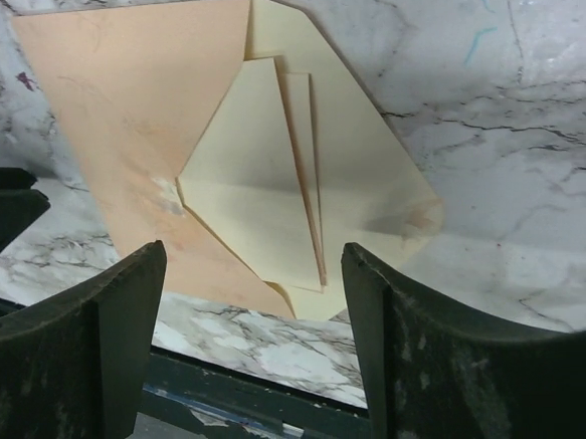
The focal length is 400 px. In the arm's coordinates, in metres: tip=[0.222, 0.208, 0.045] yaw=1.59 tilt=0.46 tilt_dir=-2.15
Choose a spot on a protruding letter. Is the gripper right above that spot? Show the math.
Protruding letter: pixel (244, 193)
Spot straight below the gripper: (281, 207)
Error right in the picture: about -0.017 m
Error up in the picture: about 0.004 m
Picture right, in the arm's axes = (cos(yaw), sin(yaw)) = (cos(1.59), sin(1.59)) = (-0.019, 1.000)
Picture up, in the arm's axes = (-sin(yaw), cos(yaw)) = (-1.000, -0.019)
Move = error right * picture right + error up * picture up = -0.017 * (-0.019, 1.000) + 0.004 * (-1.000, -0.019) = (-0.004, -0.017) m
New position = tip + move = (0.222, 0.208) + (-0.004, -0.017) = (0.218, 0.191) m
Length of the move = sqrt((-0.004)^2 + (-0.017)^2) = 0.017 m
Lined up (within 0.02 m)? 0.017 < 0.02, so yes
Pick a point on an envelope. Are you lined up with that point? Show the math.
Envelope: pixel (134, 107)
Spot straight below the gripper: (281, 207)
Error right in the picture: about -0.067 m
Error up in the picture: about 0.038 m
Picture right, in the arm's axes = (cos(yaw), sin(yaw)) = (cos(1.59), sin(1.59)) = (-0.019, 1.000)
Picture up, in the arm's axes = (-sin(yaw), cos(yaw)) = (-1.000, -0.019)
Move = error right * picture right + error up * picture up = -0.067 * (-0.019, 1.000) + 0.038 * (-1.000, -0.019) = (-0.037, -0.068) m
New position = tip + move = (0.222, 0.208) + (-0.037, -0.068) = (0.185, 0.140) m
Length of the move = sqrt((-0.037)^2 + (-0.068)^2) = 0.077 m
Lined up (within 0.02 m)? 0.077 >= 0.02, so no
